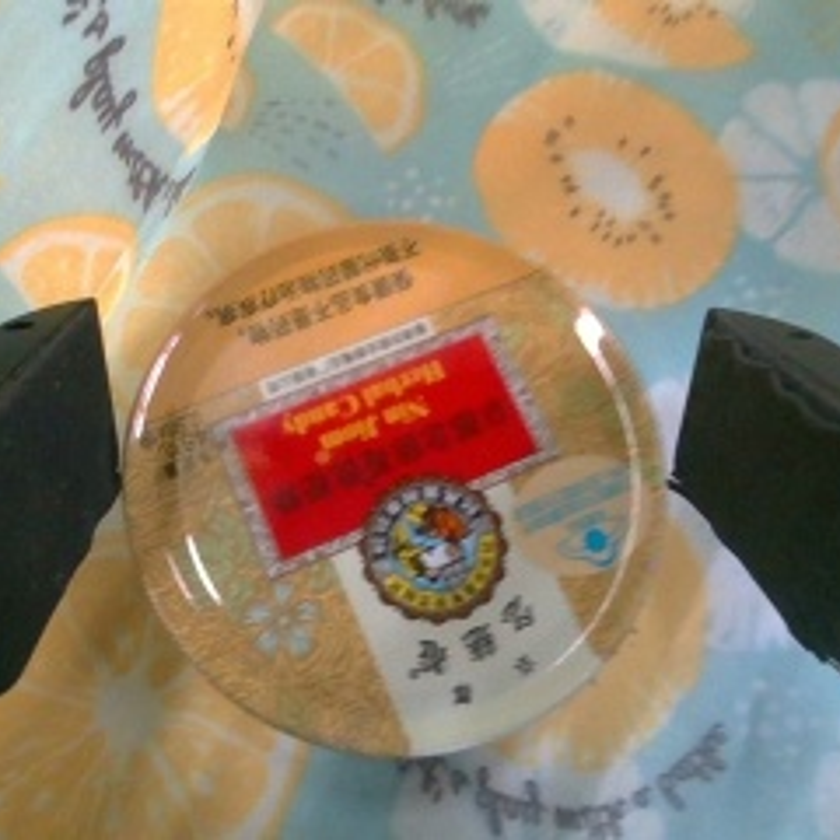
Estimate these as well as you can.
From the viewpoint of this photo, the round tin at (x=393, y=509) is 8 centimetres away.
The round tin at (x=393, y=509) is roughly 6 centimetres across.
